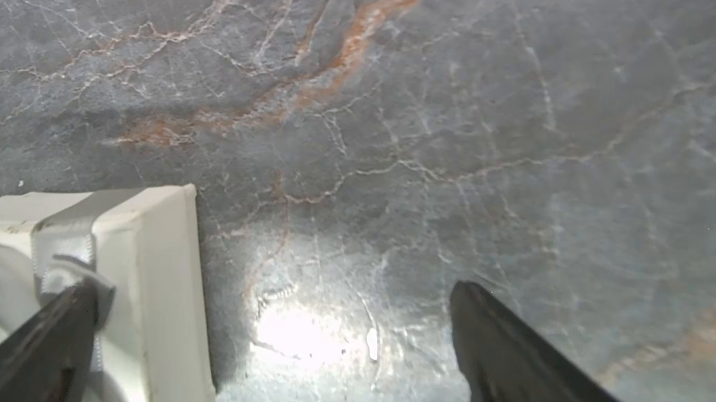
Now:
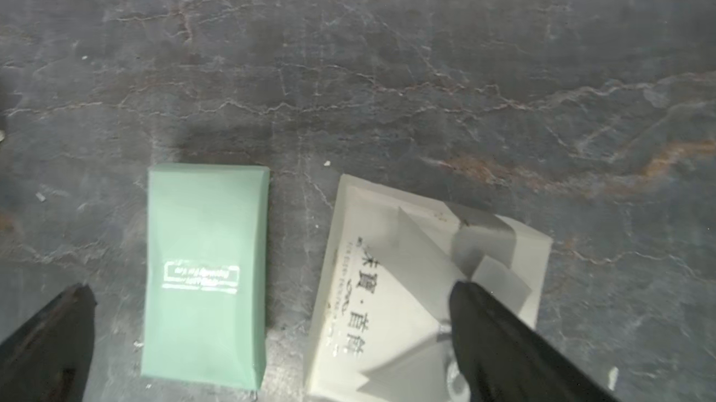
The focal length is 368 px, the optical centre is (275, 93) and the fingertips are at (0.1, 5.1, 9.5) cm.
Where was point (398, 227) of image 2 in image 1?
out of view
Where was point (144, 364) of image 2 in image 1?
out of view
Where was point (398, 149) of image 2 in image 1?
[78, 140]
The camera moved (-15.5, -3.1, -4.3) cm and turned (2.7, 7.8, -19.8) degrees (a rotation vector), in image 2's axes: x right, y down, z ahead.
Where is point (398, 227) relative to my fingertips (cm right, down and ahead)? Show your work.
Same point in image 1: out of view, so can't triangulate
Depth by eye ~ 13.5 cm
Right of the camera ~ 4.5 cm
Down from the camera ~ 4.6 cm
From the fingertips = (right, down, depth) - fingertips = (4.5, 4.6, 13.5) - (0.1, 5.1, 9.5) = (4.4, -0.5, 4.0) cm
Between the fingers? no
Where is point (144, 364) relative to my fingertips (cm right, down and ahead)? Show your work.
Same point in image 1: out of view, so can't triangulate
Depth by eye ~ 15.1 cm
Right of the camera ~ -5.4 cm
Down from the camera ~ 10.4 cm
From the fingertips = (right, down, depth) - fingertips = (-5.4, 10.4, 15.1) - (0.1, 5.1, 9.5) = (-5.5, 5.3, 5.6) cm
Between the fingers? no
